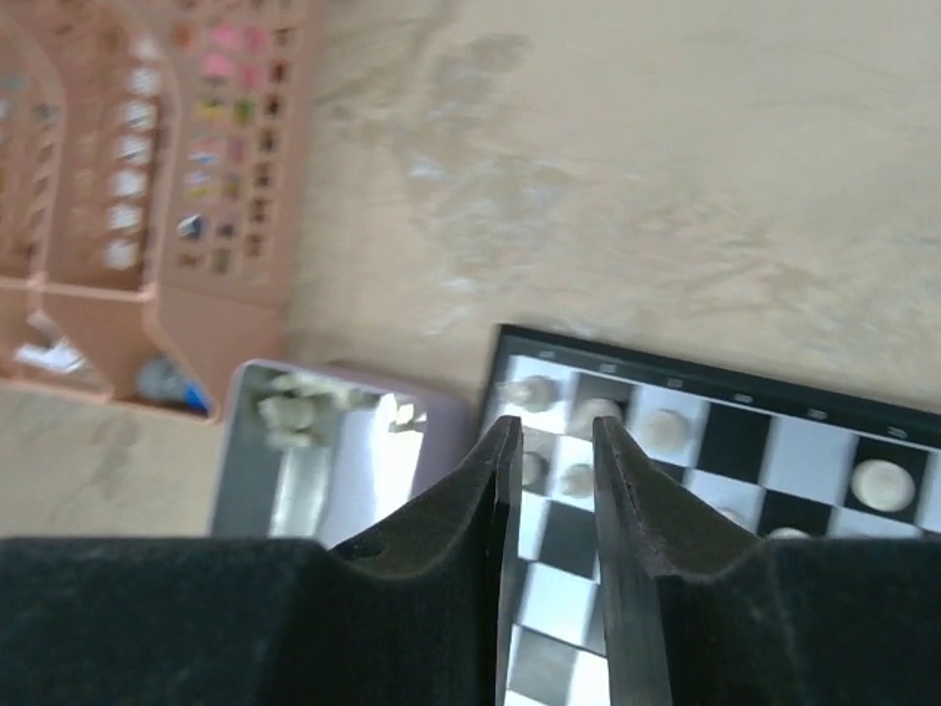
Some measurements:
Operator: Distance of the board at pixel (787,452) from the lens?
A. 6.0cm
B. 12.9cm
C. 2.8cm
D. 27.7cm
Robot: D
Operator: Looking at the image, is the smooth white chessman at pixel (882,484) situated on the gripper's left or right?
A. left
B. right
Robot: B
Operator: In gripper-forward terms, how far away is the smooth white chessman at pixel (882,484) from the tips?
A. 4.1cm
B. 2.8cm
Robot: A
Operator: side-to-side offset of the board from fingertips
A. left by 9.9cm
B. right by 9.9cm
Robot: B
